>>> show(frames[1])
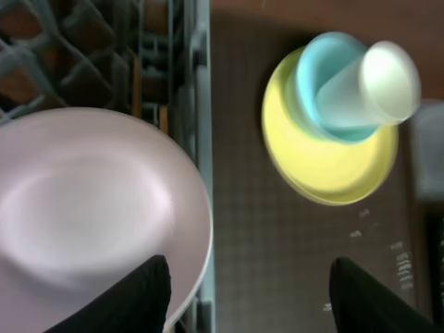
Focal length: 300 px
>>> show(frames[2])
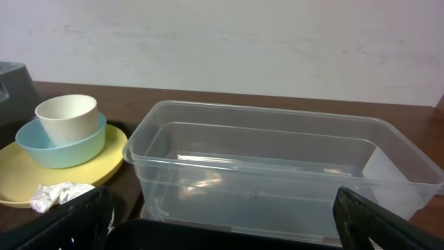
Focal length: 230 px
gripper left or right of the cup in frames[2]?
Right.

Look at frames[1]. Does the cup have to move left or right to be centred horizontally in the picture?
Left.

